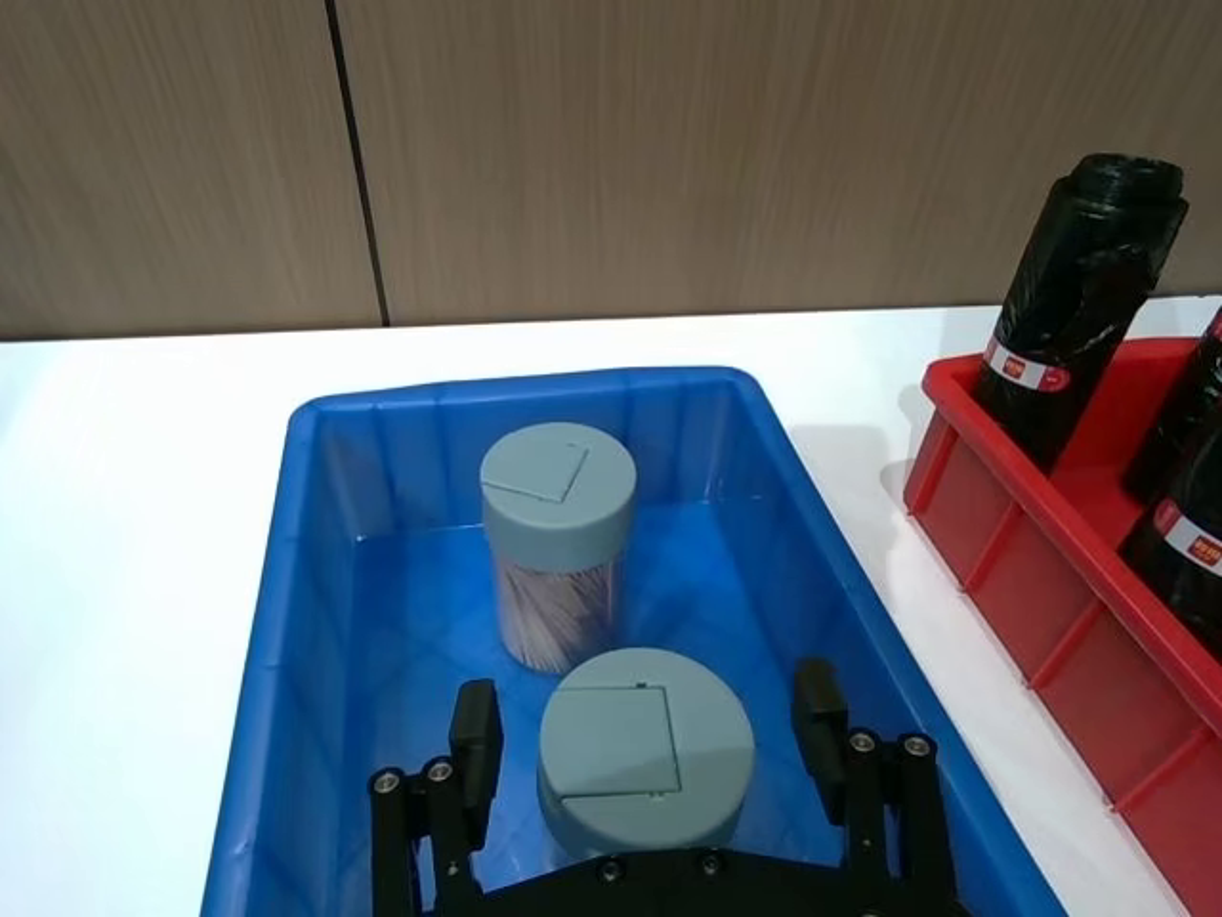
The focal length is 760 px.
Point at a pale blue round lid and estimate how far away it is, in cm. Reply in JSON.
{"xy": [558, 482], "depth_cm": 22.1}
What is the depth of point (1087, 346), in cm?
26.1
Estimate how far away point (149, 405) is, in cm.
36.7
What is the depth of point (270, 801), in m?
0.165
